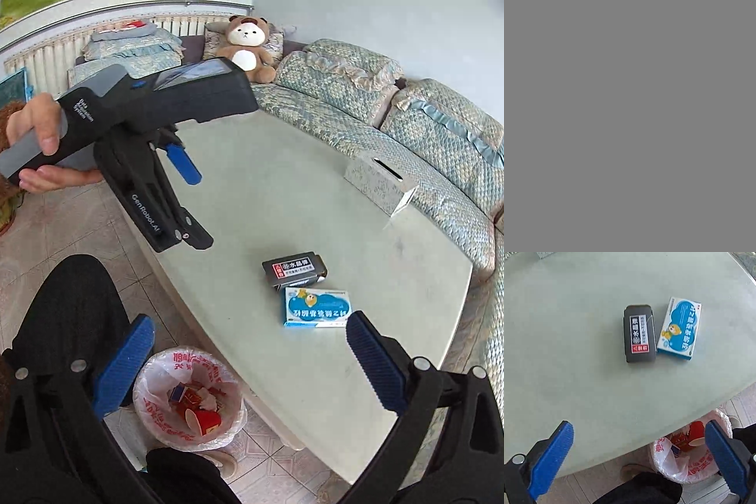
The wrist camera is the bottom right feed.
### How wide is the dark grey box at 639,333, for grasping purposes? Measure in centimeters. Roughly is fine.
5 centimeters or so.

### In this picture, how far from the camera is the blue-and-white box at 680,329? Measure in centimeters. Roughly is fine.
30 centimeters.

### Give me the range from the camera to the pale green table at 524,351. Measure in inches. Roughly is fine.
It's about 13 inches away.

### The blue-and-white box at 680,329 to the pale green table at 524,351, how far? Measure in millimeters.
It's about 319 millimeters.

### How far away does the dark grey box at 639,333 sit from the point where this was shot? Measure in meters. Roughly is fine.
Looks like 0.29 meters.

